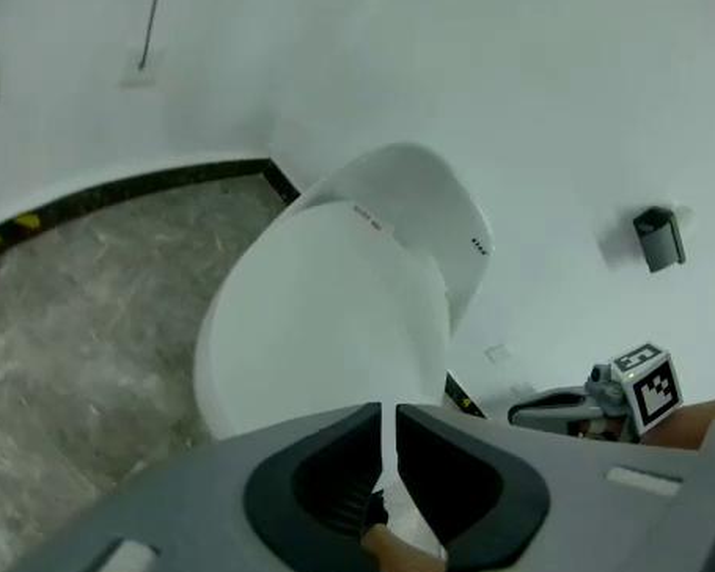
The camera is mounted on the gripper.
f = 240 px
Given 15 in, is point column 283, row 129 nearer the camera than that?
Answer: No.
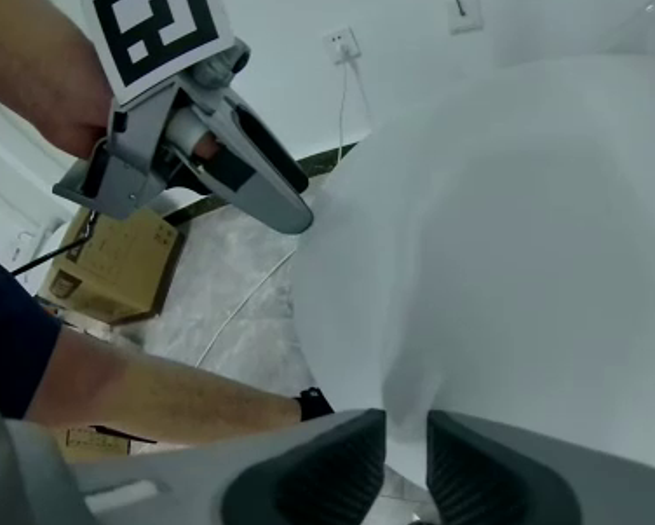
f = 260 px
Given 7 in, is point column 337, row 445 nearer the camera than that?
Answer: Yes.
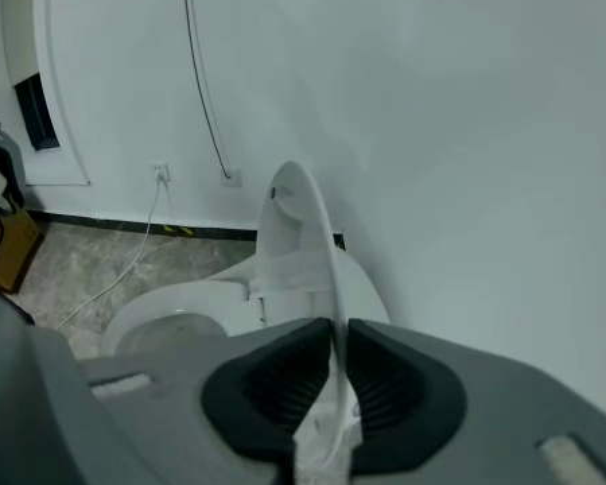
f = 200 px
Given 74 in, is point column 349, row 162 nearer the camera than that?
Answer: Yes.
